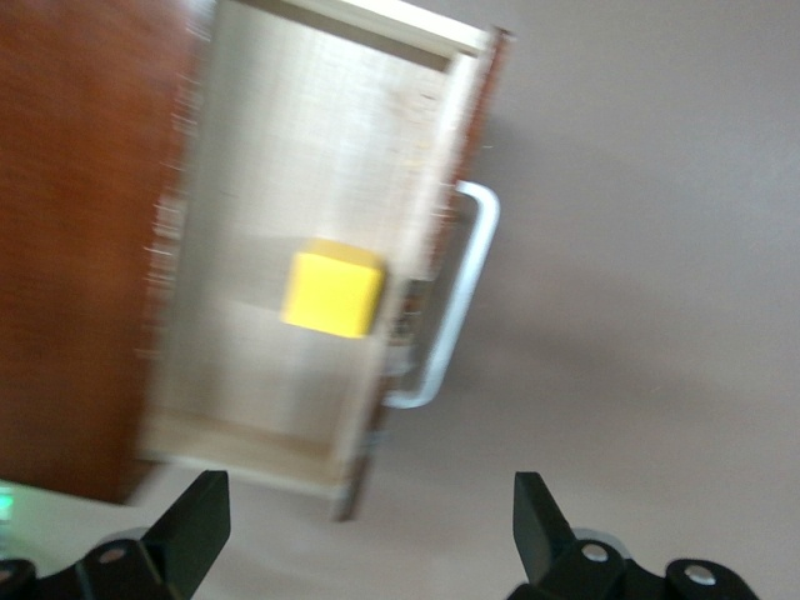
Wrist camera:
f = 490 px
To stack the yellow block near (334, 278) on top of the handle near (479, 236), which way across the picture must the yellow block near (334, 278) be moved, right or left?
right
If the yellow block near (334, 278) and the handle near (479, 236) swapped places, would the yellow block near (334, 278) end up closer to the camera than it is now?
no
At a constant speed, which of the handle near (479, 236) or the yellow block near (334, 278) would the camera reach sooner if heading straight for it?
the yellow block
After swapping the yellow block near (334, 278) with the handle near (479, 236), is the handle near (479, 236) on the left or right side of the yellow block near (334, 278), as seen by the camera?
left
